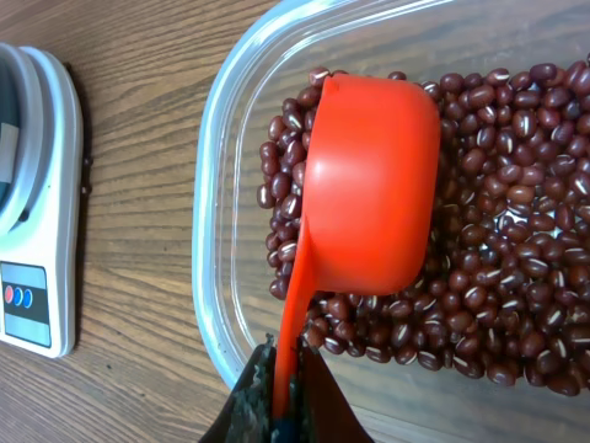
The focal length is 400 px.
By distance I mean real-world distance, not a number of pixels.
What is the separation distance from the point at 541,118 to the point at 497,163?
0.016 m

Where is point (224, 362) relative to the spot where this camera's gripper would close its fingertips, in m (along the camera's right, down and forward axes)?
(-0.019, 0.003, 0.012)

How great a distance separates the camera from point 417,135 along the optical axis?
9.9cm

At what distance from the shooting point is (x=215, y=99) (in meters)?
0.114

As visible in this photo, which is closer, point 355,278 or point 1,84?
point 355,278

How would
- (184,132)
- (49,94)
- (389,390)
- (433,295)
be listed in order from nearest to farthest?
(433,295) < (389,390) < (184,132) < (49,94)

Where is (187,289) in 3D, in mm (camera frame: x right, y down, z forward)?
(-59, 38, 221)

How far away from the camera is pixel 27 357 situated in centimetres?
30.9

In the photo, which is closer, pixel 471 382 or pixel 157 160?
pixel 471 382

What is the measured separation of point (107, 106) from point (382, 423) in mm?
255

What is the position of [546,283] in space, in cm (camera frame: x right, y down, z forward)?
(7.0, 1.7, 11.0)

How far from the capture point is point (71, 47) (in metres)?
0.302

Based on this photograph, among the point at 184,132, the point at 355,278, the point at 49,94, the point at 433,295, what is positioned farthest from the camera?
the point at 49,94

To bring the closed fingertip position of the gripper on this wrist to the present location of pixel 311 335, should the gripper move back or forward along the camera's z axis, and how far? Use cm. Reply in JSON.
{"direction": "forward", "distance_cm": 3.0}

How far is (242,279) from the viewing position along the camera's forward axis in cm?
20.0

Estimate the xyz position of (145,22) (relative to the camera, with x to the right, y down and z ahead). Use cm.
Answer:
(-9.6, -12.8, 25.6)

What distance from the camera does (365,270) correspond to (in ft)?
0.327

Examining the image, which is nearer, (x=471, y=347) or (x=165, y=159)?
(x=471, y=347)

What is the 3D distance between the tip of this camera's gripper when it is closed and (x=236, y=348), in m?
0.023

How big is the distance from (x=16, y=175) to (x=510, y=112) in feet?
0.897

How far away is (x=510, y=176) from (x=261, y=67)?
78mm

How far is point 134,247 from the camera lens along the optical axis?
0.247m

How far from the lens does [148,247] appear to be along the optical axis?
0.241m

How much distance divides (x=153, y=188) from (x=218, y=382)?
0.118 m

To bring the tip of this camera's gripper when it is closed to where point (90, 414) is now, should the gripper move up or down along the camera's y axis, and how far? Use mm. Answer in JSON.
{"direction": "down", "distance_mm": 92}

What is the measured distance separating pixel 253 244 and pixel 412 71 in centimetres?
10.5

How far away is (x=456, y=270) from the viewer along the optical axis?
0.390ft
